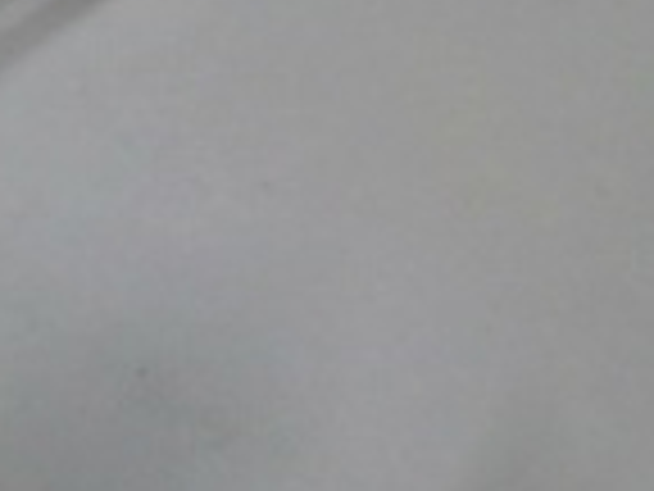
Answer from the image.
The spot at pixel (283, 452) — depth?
~156 mm
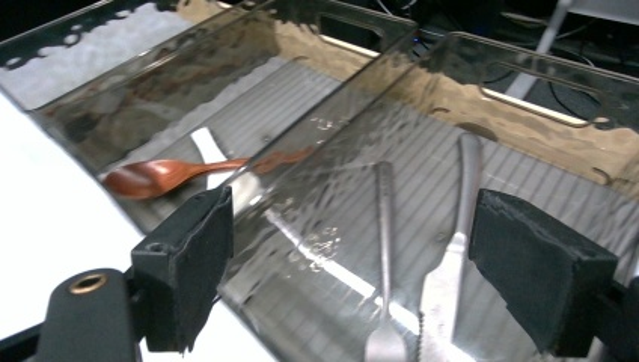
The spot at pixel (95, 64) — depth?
~394 mm
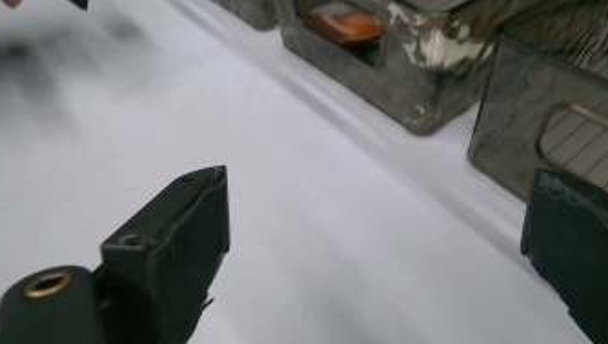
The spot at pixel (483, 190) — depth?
~194 mm
